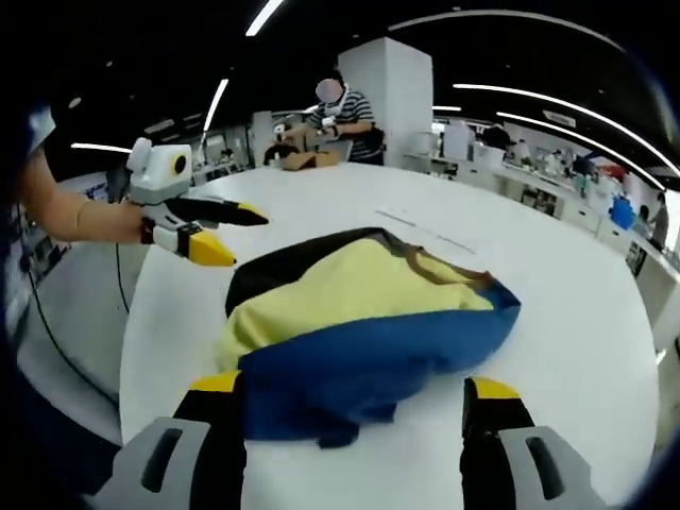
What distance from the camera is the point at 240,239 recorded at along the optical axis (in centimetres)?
42.0

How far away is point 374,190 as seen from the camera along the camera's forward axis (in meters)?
0.689

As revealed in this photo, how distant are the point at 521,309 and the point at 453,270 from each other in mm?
113

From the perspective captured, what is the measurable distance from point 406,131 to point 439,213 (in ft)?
8.717

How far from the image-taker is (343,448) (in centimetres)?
12.2

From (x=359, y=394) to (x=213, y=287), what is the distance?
0.879ft

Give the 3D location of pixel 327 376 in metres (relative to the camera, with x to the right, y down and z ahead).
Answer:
(-0.014, 0.060, 0.121)

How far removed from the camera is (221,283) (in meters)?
0.291

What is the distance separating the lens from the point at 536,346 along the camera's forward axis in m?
0.179

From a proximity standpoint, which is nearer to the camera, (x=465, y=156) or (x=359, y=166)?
(x=359, y=166)

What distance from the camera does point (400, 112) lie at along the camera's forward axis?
231.1 cm

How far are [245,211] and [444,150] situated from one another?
2.488 metres

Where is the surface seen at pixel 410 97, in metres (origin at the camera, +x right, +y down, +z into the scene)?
(0.802, -2.395, 2.286)

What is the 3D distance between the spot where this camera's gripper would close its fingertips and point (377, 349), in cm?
1.1

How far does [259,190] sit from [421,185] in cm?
62.1

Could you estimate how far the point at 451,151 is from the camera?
1989 millimetres

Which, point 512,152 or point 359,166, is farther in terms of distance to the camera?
point 512,152

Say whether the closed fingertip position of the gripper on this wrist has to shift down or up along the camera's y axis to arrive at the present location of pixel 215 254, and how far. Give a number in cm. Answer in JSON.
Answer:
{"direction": "up", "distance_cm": 7.0}

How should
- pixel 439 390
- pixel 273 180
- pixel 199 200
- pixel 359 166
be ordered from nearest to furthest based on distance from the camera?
pixel 439 390 → pixel 199 200 → pixel 273 180 → pixel 359 166

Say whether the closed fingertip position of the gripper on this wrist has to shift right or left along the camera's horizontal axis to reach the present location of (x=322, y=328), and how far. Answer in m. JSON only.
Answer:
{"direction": "left", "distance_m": 0.029}

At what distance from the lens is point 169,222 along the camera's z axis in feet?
0.489

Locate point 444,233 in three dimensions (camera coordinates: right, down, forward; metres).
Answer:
(0.184, -0.080, 0.415)

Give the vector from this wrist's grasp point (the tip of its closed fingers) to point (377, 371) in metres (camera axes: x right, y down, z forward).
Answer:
(0.004, 0.002, -0.004)

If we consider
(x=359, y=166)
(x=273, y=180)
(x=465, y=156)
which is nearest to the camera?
(x=273, y=180)

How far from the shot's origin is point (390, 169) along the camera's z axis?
3.541 ft

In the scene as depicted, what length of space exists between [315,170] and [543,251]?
111.5 centimetres

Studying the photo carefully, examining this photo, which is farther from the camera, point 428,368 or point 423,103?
point 423,103
